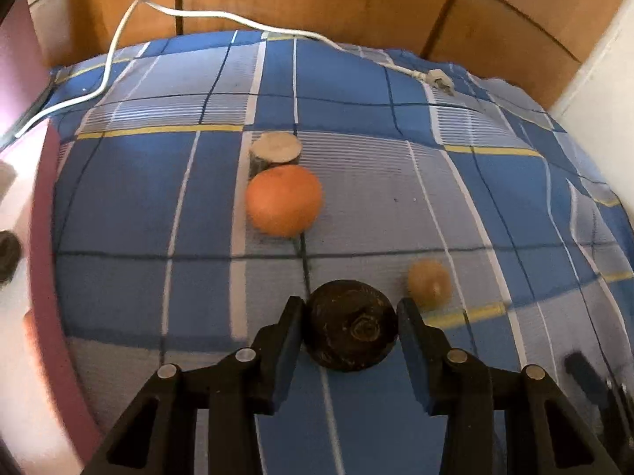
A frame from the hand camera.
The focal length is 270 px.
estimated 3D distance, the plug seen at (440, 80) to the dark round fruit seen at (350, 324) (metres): 0.31
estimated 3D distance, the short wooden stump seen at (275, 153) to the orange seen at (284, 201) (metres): 0.04
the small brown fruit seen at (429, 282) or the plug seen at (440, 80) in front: small brown fruit
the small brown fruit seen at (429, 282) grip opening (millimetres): 26
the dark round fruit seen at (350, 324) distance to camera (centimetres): 10
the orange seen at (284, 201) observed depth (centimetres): 13
